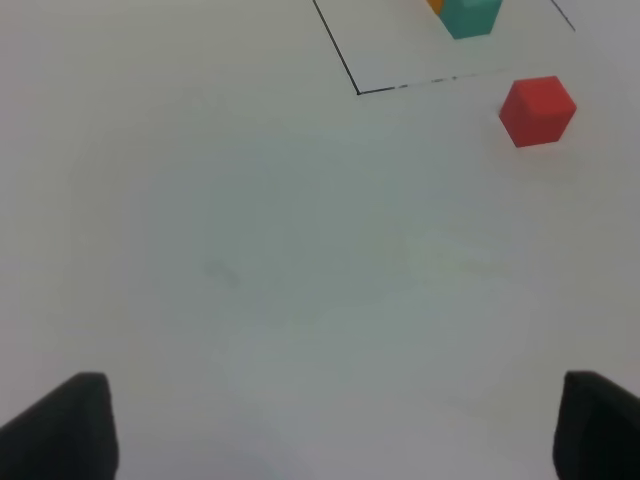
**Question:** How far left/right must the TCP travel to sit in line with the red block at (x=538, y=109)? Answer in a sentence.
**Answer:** Compared with the fingertips, the red block at (x=538, y=109) sits off to the side by 165 millimetres to the right.

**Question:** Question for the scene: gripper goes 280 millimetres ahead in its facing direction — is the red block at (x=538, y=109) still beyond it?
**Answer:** yes

